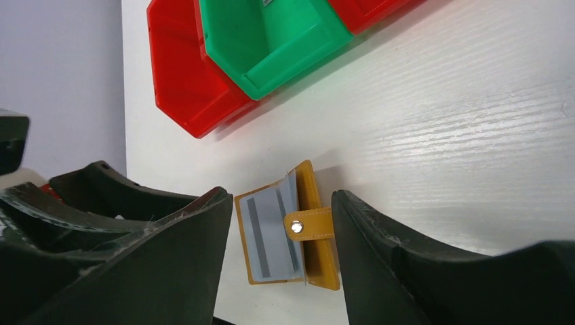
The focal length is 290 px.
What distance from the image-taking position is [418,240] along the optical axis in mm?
82

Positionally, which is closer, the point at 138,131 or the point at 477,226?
the point at 477,226

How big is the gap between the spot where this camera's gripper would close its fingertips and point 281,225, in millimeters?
153

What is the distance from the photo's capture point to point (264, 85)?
0.932 feet

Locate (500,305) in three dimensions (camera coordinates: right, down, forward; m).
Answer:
(0.030, 0.020, 0.040)

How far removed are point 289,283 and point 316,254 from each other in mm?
88

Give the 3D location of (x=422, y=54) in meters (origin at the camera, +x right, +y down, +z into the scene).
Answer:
(0.101, -0.079, 0.214)

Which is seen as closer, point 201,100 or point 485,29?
point 485,29

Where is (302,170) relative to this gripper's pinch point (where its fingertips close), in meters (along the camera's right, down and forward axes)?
(0.016, -0.010, 0.092)

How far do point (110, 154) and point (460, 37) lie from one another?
2.351 ft

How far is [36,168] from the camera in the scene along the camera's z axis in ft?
1.897

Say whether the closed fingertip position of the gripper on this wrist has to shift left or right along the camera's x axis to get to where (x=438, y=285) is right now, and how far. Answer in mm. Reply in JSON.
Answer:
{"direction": "right", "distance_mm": 29}

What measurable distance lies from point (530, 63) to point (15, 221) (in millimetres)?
306

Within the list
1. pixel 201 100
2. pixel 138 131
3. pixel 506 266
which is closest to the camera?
pixel 506 266

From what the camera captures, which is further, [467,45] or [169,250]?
[467,45]

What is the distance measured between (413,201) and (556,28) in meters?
0.131

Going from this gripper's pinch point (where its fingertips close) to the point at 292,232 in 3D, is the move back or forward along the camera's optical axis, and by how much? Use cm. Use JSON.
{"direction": "forward", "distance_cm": 6.9}

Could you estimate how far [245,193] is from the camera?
0.355 m

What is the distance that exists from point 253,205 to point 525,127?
244 millimetres

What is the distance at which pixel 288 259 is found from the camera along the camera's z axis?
286 millimetres

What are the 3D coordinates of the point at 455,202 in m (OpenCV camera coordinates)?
(0.115, 0.028, 0.197)

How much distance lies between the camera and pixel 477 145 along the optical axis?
18.9 centimetres

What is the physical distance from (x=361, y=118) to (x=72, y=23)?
2.465 feet

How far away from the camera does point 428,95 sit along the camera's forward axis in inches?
8.28

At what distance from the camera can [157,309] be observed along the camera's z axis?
6.6cm

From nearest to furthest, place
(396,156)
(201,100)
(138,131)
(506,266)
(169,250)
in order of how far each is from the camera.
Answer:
(506,266) → (169,250) → (396,156) → (201,100) → (138,131)

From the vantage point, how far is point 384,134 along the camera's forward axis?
0.234m
